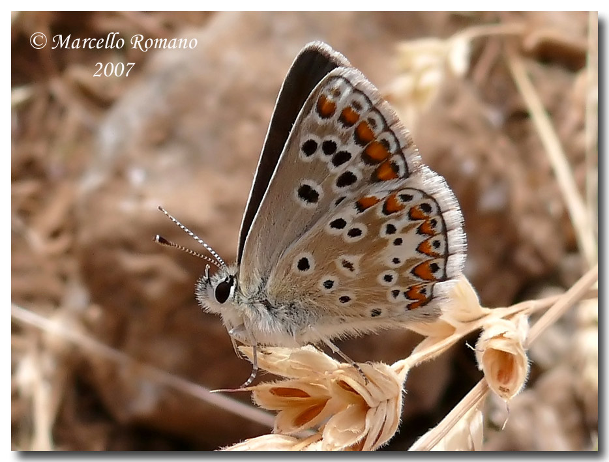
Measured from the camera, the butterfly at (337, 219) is 5.5cm away.
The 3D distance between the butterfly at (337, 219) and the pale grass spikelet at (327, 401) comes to 1.1cm.
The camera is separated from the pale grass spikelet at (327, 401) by 5.0cm.
